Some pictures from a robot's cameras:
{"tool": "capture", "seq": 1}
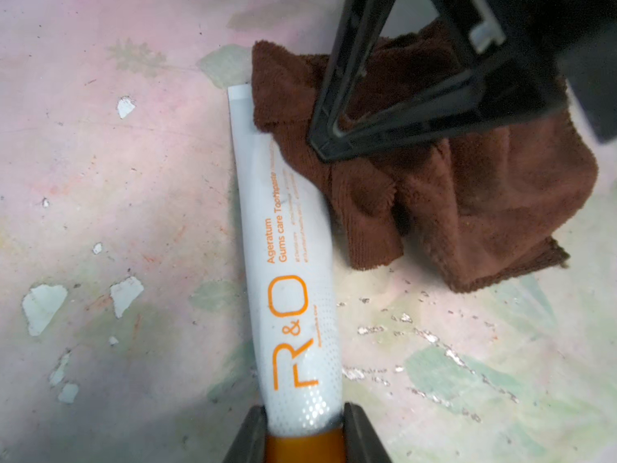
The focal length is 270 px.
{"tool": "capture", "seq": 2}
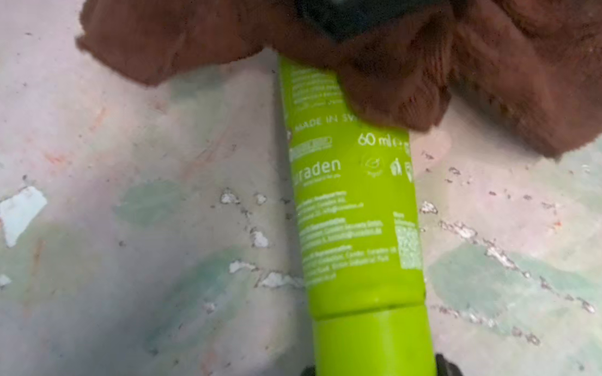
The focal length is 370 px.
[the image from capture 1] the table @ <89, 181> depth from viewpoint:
13.2 cm
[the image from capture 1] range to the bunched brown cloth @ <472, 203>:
11.5 cm
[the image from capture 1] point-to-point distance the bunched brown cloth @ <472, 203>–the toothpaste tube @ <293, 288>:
8.1 cm
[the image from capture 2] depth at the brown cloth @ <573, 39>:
8.9 cm
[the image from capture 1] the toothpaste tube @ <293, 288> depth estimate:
9.9 cm
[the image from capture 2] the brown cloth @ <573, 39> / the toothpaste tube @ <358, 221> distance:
8.0 cm
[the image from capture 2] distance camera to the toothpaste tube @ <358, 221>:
8.6 cm
